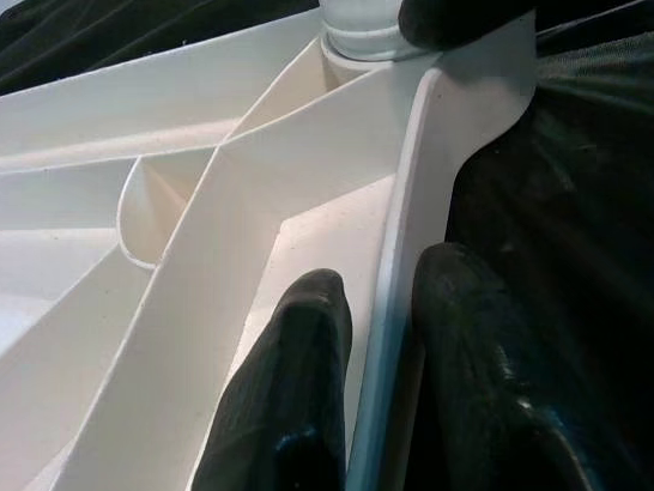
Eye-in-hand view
Input: Please compute the straight-line distance between the spot at (377, 418) and the spot at (406, 244).
a) 6.7 cm b) 3.3 cm
Output: b
Input: How do the spot at (381, 303) and the spot at (132, 103) compare, which is closer to the camera?
a) the spot at (132, 103) b) the spot at (381, 303)
Output: b
Input: Can you tell how far the spot at (36, 472) is from the camera?
a) 21.9 cm b) 13.8 cm
Output: b
Input: Which is closest to the camera between the spot at (500, 149) and the spot at (377, 418)?
a) the spot at (377, 418) b) the spot at (500, 149)
Output: a
